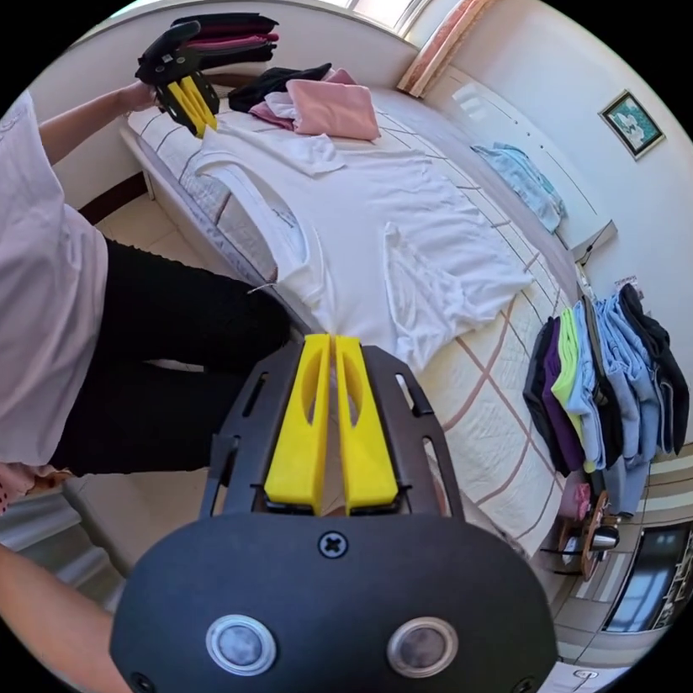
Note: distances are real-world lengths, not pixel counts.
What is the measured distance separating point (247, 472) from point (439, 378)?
333 mm

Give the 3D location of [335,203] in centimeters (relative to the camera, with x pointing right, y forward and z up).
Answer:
(-1.6, 36.9, 24.8)

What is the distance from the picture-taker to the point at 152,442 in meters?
0.22

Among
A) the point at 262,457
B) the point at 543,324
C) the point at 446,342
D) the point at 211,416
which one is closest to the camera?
the point at 262,457

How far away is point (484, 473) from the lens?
0.33 metres

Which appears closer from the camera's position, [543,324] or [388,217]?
[388,217]

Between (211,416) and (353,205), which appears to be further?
(353,205)

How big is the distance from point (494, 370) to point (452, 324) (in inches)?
5.33

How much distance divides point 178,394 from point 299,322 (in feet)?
0.70

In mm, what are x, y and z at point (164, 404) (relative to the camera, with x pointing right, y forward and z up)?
(-238, 246, -70)

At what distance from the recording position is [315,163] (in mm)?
392

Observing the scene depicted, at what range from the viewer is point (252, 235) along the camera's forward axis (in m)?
0.35

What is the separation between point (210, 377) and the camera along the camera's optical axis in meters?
0.31

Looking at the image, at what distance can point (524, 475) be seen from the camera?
0.34m

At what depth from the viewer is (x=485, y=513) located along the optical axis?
0.34m

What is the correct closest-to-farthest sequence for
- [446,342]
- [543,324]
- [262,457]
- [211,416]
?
[262,457] < [211,416] < [446,342] < [543,324]

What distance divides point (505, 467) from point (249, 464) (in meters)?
0.46

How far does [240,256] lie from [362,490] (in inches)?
16.89

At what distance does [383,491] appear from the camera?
0.06 m

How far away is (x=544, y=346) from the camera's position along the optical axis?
47.1 cm

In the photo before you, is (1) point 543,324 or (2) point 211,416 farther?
(1) point 543,324

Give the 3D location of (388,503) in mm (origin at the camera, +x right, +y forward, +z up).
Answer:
(13, 57, -44)

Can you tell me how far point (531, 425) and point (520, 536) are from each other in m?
0.26
